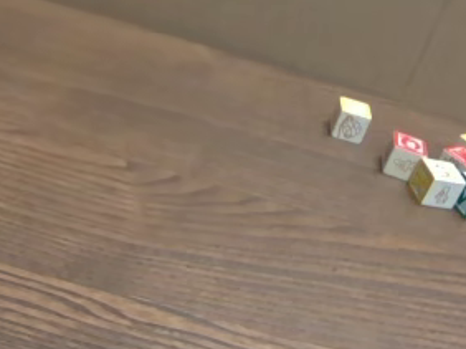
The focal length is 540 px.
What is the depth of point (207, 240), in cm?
35.1
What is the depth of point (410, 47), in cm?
60.4
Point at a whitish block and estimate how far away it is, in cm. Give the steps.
Location: (407, 151)
Endpoints: (397, 178), (412, 136)
Span in the image = √((412 − 397)² + (178 − 136)²) = 45 px
Real span ≈ 4.0 cm
Depth = focal length × real span / span in the image = 540 × 4.0 / 45 = 48.0 cm
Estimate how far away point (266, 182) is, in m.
0.42
